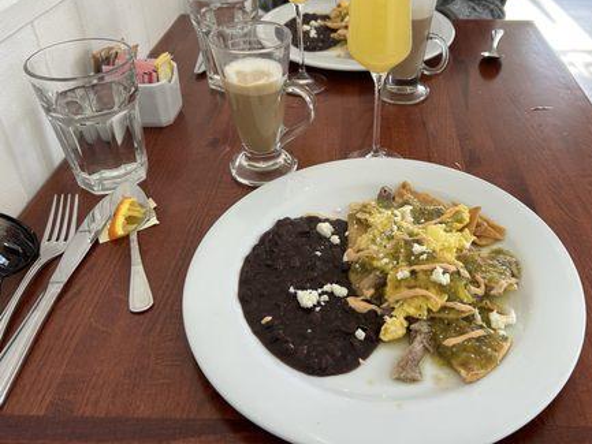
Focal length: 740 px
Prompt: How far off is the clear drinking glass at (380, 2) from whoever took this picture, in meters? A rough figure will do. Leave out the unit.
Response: 0.65

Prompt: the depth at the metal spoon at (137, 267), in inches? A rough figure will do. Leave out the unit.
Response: 22

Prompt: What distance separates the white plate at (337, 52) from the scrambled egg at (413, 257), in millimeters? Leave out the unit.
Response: 396

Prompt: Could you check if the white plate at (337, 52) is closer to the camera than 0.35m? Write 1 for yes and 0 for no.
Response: 0

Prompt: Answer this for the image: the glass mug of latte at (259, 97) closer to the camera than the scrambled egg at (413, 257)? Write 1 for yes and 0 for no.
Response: 0

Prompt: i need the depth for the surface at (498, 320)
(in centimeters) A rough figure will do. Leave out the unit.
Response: 52

